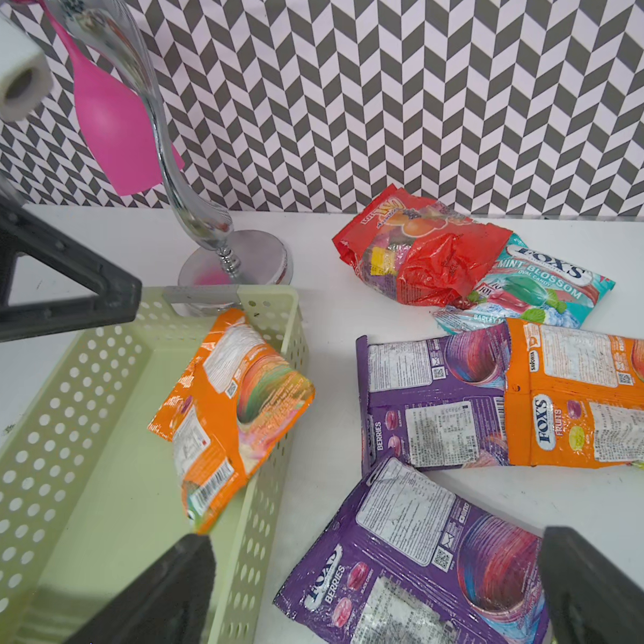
(1) State the distance between the gripper fingertips and the purple bag located at 419,562.
Solution: 210 millimeters
(2) how much further forward from fingertips to the pale-green basket located at 35,456
Solution: 158 millimeters
(3) Where does the pale-green basket located at 35,456 sit laterally compared with the fingertips?
Solution: left: 261 millimeters
